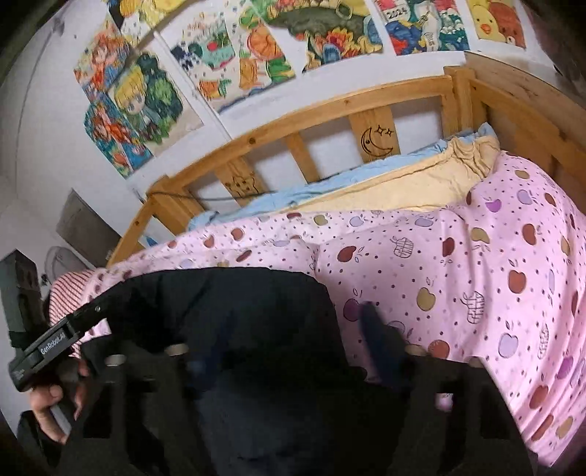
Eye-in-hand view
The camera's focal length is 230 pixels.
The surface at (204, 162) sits sixty-three centimetres from the camera.
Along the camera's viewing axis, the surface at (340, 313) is sixteen centimetres out.
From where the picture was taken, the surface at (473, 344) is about eleven centimetres away.
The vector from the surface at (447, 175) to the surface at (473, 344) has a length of forty-one centimetres.
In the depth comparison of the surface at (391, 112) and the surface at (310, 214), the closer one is the surface at (310, 214).
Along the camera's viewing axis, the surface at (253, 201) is sixty-eight centimetres out.
